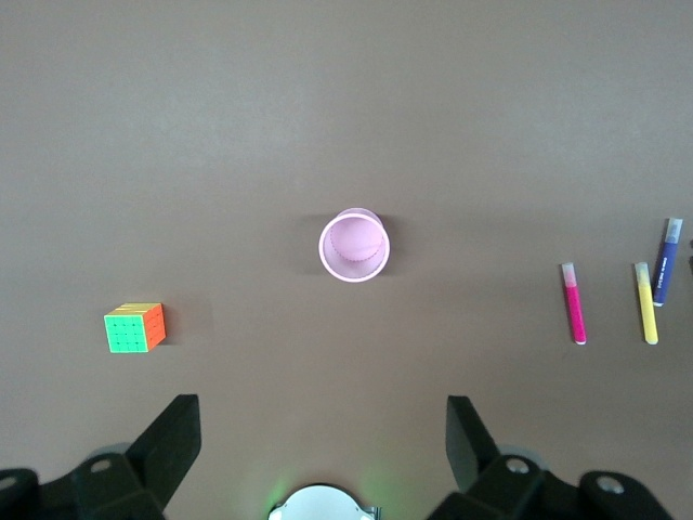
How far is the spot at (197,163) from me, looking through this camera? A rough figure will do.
Approx. 0.62 m.
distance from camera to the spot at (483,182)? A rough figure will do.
Approx. 0.60 m.
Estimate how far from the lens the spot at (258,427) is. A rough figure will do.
Approx. 0.71 m.
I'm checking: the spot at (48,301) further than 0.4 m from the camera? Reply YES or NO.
YES.
